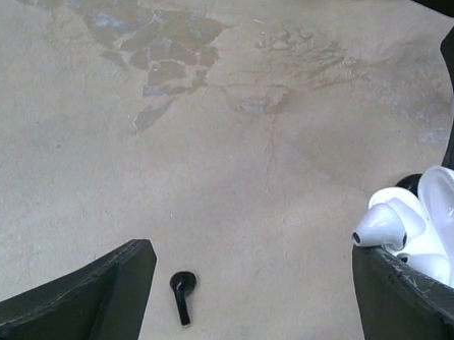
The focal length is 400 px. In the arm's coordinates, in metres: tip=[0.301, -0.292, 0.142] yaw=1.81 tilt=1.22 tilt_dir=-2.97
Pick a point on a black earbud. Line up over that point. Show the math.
Black earbud: pixel (183, 280)
Spot straight below the gripper: (222, 288)
Error right in the image ≈ -0.025 m
Error up in the image ≈ 0.003 m
Image right, in the arm's axes = (cos(yaw), sin(yaw)) = (cos(1.81), sin(1.81)) = (-0.237, 0.972)
Image up, in the arm's axes = (-sin(yaw), cos(yaw)) = (-0.972, -0.237)
Move = error right × image right + error up × image up = -0.025 × (-0.237, 0.972) + 0.003 × (-0.972, -0.237) = (0.003, -0.025) m
Target = tip + move = (0.301, -0.292) + (0.003, -0.025) = (0.304, -0.317) m
Distance to move = √(0.003² + (-0.025)²) = 0.025 m
Lined up before the move (within 0.02 m)? 0.025 ≥ 0.02, so no
